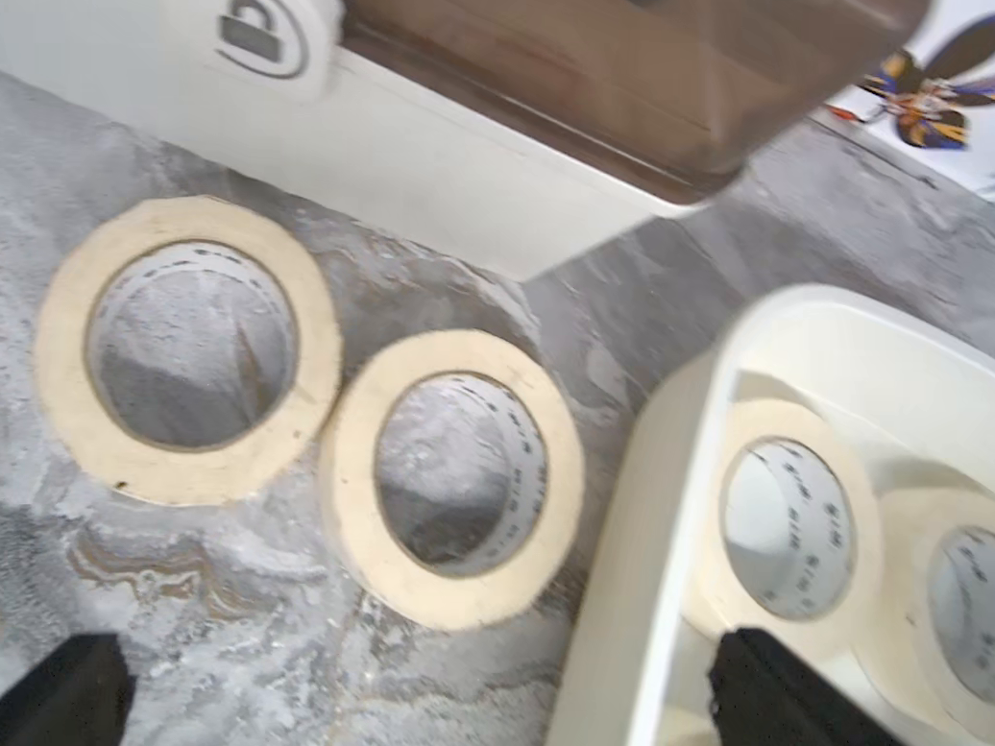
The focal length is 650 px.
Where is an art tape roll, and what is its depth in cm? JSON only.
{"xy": [962, 648], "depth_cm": 35.5}
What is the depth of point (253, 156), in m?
0.28
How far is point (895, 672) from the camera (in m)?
0.33
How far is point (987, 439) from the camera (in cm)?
34.6
